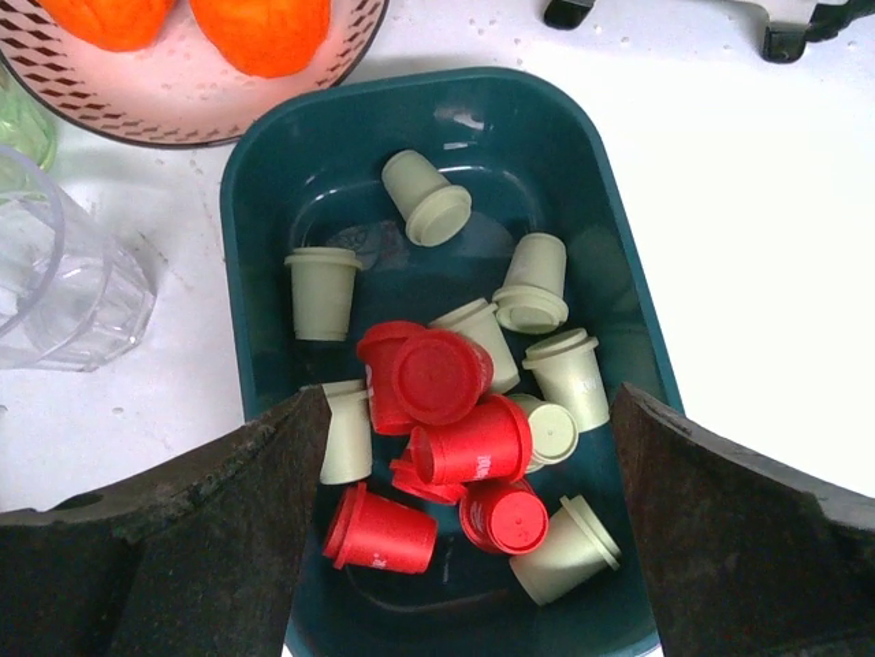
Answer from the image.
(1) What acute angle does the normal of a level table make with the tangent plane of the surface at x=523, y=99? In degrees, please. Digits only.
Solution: 11
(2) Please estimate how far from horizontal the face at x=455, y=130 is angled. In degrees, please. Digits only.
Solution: 83
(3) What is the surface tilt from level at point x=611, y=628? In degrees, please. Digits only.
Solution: 83
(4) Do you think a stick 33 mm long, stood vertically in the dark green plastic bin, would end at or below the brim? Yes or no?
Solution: yes
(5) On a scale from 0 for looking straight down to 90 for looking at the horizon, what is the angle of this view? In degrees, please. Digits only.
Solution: 13
